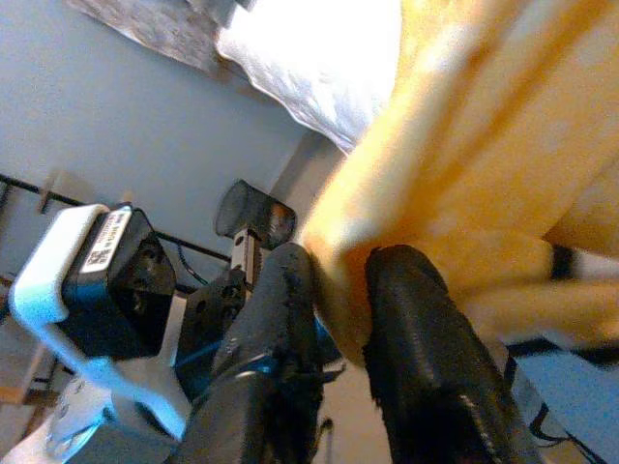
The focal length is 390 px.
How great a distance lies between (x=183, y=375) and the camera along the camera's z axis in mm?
142

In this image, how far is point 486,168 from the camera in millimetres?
89

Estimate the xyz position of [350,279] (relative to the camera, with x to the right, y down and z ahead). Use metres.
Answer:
(0.009, 0.011, 0.084)

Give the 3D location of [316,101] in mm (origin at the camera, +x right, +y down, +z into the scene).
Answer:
(11, -175, 543)

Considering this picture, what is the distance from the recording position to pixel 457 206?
91mm

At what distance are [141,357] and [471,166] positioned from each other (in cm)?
11.4

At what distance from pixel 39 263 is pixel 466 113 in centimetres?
12.1

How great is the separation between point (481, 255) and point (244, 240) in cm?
12.2

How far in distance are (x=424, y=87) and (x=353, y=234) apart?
0.106 feet

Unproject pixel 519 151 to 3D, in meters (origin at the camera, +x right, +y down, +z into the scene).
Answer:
(0.049, -0.018, 0.090)

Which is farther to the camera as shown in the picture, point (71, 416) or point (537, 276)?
point (71, 416)

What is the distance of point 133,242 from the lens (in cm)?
12.9

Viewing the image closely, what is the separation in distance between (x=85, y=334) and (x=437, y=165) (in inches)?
4.24

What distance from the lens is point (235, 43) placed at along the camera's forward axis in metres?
0.951

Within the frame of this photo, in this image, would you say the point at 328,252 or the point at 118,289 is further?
the point at 118,289

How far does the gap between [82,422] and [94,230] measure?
9.0cm

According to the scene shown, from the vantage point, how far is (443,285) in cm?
7.5

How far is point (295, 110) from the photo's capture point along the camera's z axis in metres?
0.702

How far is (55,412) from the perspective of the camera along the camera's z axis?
7.11 inches

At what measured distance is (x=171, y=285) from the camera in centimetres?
15.1

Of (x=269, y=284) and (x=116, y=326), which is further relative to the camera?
(x=116, y=326)

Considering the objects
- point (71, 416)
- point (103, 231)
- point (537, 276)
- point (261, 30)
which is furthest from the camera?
point (261, 30)

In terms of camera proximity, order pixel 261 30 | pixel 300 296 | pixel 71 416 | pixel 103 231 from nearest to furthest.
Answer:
pixel 300 296
pixel 103 231
pixel 71 416
pixel 261 30
